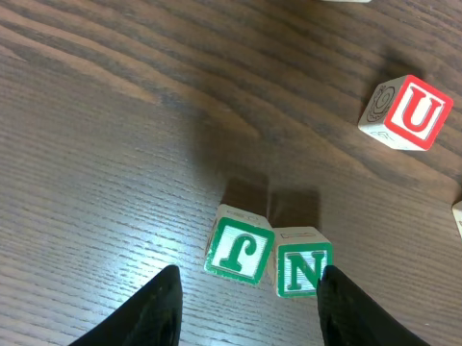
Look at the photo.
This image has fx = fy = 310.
<question>A scanner reads this picture one horizontal line at a time, beginning with the top line. Which of the cube at <240, 244> or the block at <409, 109> does it reach first? Format: JSON</question>
<answer>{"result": "the block"}</answer>
<question>Should I tell a person facing the camera to turn to their left from the block at <409, 109> to find the cube at <240, 244>? Format: JSON</question>
<answer>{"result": "no"}</answer>
<question>If a sheet were pulled sideways across the picture so it covered the cube at <240, 244> before the block at <409, 109>, which side would it come from, right or left? Format: JSON</question>
<answer>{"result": "left"}</answer>
